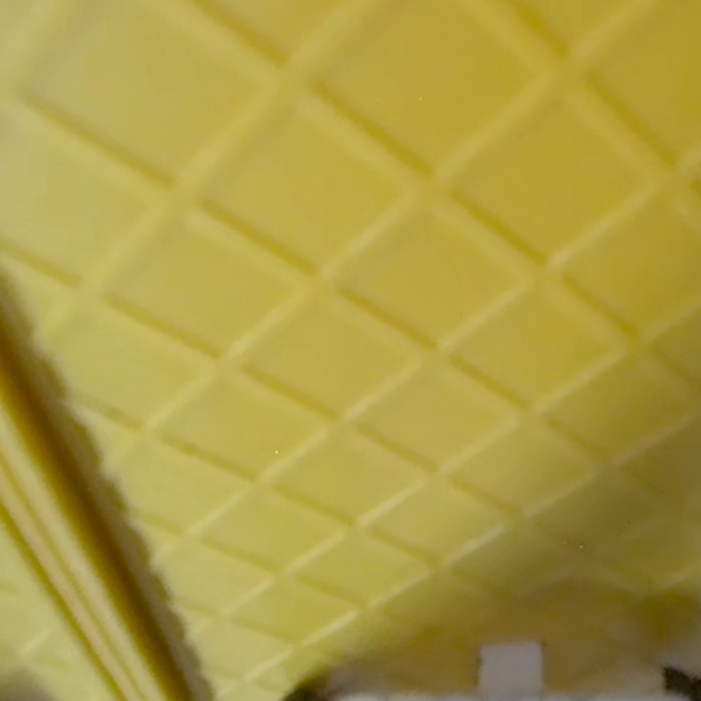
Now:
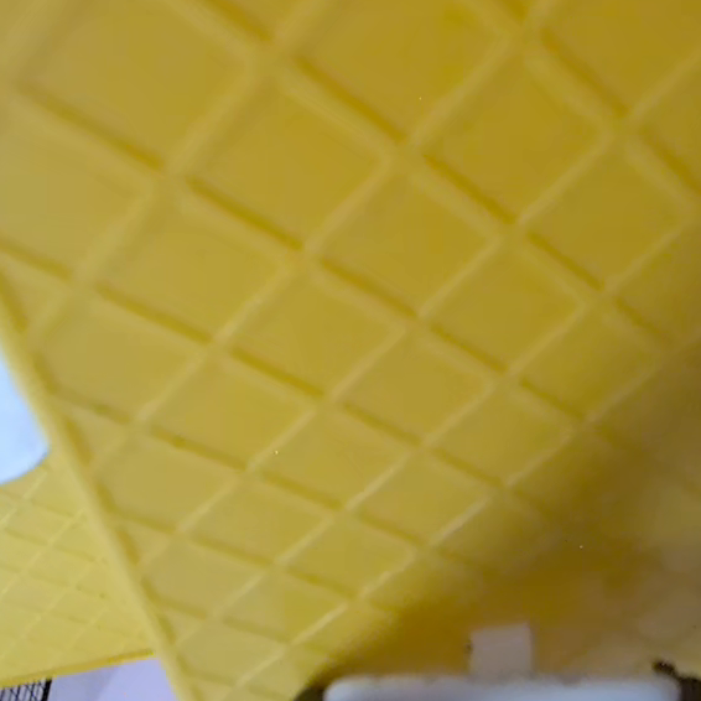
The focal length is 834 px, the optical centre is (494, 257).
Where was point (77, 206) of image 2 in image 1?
moved
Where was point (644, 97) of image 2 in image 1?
moved
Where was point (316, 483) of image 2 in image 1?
moved
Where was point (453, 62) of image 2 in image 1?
moved
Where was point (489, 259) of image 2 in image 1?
moved
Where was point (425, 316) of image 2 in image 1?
moved
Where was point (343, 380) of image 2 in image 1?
moved
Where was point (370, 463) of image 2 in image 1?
moved
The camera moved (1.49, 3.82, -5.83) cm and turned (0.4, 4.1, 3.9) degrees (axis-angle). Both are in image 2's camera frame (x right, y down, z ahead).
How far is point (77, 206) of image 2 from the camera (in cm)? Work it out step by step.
Same point in image 1: it moved, so can't triangulate
Depth by eye: about 5.3 cm
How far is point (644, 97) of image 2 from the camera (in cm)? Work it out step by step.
Same point in image 1: it moved, so can't triangulate
Depth by eye: about 5.6 cm
